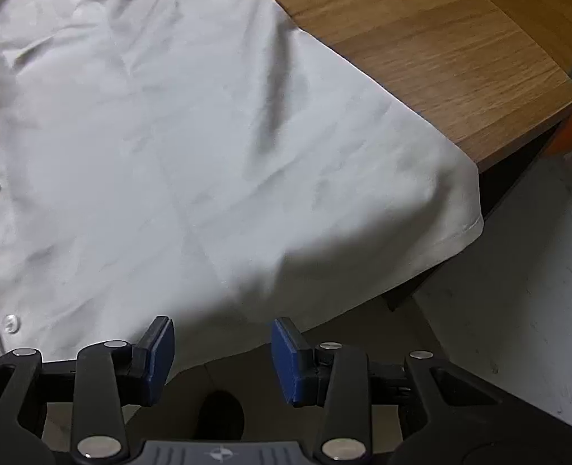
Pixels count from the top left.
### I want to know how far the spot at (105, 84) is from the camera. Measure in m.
0.264

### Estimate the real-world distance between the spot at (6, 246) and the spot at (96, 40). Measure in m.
0.178

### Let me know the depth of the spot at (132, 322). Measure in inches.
7.8

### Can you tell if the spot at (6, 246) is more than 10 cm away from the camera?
yep

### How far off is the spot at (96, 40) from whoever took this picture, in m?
0.284

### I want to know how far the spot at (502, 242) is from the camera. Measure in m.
0.519

